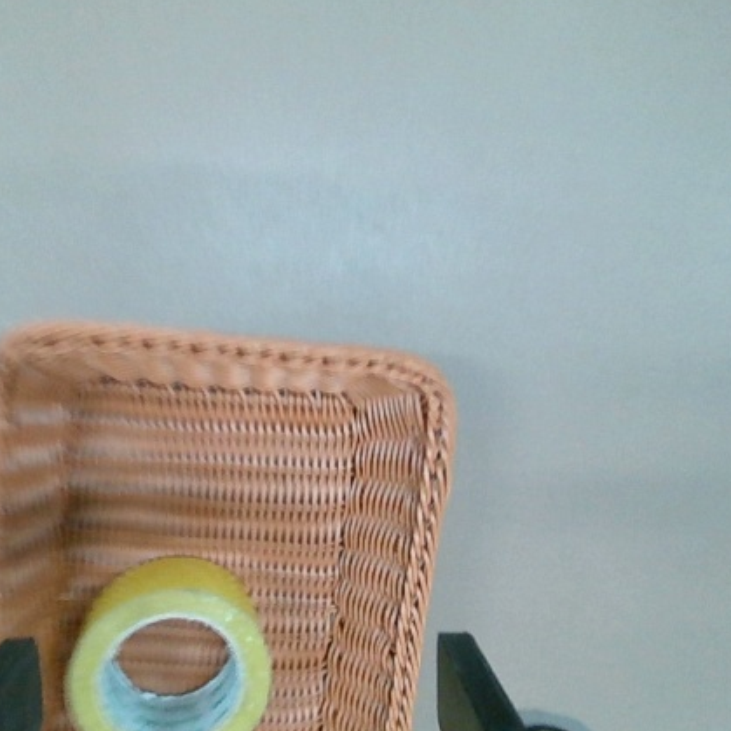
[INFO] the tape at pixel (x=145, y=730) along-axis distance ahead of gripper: 20.7 cm
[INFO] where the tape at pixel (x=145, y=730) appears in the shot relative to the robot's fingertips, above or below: below
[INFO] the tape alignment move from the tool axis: left by 6.7 cm / down by 15.5 cm
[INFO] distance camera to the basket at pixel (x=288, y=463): 40.6 cm
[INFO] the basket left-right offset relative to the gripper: right by 1.6 cm
